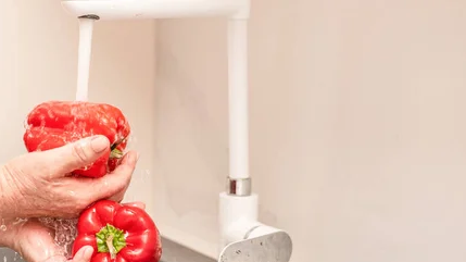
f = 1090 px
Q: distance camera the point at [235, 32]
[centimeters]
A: 114.9cm
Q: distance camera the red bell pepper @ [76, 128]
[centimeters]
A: 104.7cm
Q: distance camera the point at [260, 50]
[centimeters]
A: 128.4cm
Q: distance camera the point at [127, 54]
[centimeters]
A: 154.5cm
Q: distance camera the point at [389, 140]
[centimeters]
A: 110.1cm
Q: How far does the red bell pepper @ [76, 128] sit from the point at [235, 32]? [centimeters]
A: 21.8cm
